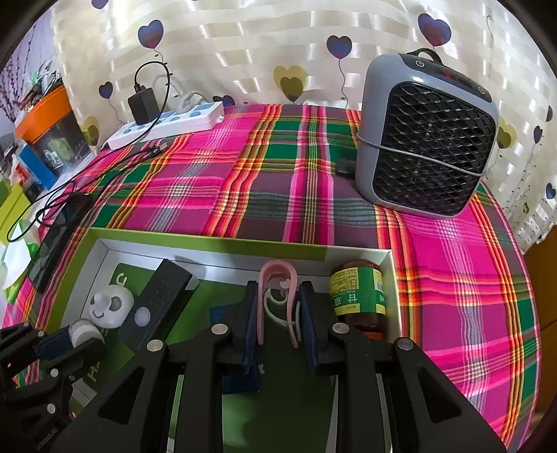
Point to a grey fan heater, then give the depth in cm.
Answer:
[428,139], 10.8 cm

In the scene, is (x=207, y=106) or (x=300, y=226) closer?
(x=300, y=226)

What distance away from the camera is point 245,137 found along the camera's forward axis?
0.27 meters

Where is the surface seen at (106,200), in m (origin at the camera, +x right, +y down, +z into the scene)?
(-0.224, -0.043, 0.213)

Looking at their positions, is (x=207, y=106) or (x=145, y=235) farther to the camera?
(x=207, y=106)

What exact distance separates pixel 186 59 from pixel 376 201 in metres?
0.40

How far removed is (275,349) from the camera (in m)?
0.11

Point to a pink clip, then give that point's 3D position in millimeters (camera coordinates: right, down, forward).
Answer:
(277,265), at (0, 18, 121)

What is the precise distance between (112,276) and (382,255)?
20.9 cm

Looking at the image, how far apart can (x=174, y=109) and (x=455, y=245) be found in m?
0.53

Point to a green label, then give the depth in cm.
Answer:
[359,296], 9.8 cm

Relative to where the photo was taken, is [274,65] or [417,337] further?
[274,65]

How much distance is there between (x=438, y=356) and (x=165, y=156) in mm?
356

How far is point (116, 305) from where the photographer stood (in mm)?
113

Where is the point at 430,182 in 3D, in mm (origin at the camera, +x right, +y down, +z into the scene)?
(118, -39, 131)

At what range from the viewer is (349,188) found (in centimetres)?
18.7

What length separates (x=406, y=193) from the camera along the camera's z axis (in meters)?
0.14

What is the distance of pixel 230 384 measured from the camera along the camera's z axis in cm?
9.2

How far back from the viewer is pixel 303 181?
200 millimetres

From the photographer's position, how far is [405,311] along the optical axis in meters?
0.12
